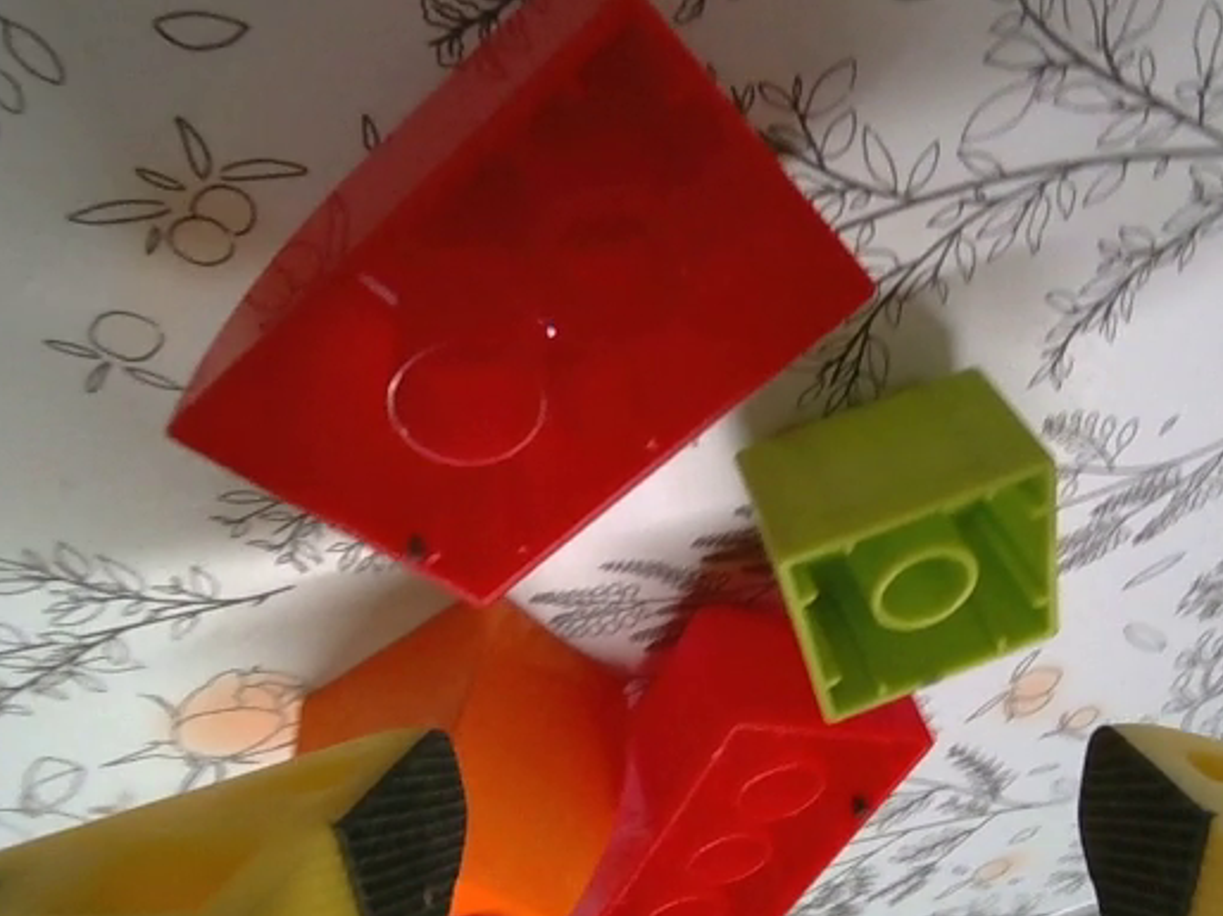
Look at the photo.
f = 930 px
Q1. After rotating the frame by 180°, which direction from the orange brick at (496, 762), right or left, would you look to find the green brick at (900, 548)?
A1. Left

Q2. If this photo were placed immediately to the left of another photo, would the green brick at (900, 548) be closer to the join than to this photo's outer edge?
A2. Yes

